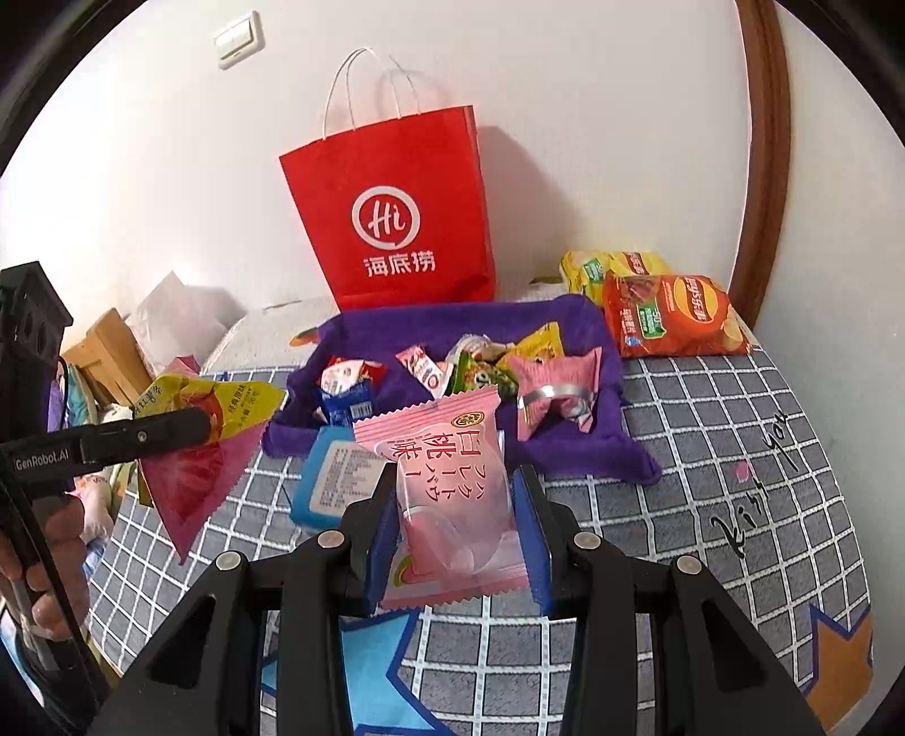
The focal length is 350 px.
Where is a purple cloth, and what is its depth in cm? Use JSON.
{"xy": [557, 448], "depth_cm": 26.3}
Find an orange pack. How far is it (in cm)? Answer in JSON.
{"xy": [655, 315], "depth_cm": 34.7}
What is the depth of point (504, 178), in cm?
43.7
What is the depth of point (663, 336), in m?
0.341
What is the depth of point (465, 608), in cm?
21.5
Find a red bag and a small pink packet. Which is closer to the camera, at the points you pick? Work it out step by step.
Red bag: pixel (391, 205), depth ≈ 35.9 cm
Small pink packet: pixel (564, 384), depth ≈ 28.6 cm
Comparison: 28.6 < 35.9
Answer: small pink packet
